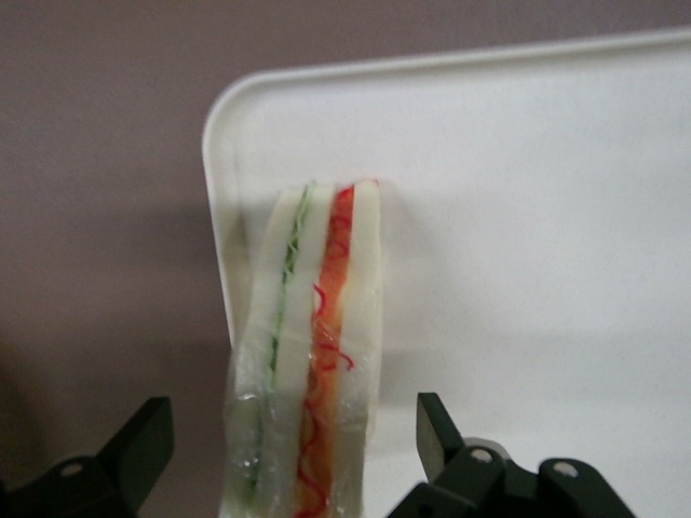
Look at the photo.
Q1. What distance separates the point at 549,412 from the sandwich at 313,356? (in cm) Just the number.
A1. 14.2

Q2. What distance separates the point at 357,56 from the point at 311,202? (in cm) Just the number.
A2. 6.9

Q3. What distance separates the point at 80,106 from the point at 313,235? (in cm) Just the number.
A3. 14.4

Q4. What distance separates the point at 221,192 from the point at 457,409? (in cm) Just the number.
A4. 16.6

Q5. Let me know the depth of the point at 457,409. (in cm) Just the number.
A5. 22.2

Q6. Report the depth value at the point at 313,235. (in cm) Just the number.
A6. 17.7

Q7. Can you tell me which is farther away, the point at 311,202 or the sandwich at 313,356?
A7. point at 311,202

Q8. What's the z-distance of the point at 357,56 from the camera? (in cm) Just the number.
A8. 18.8

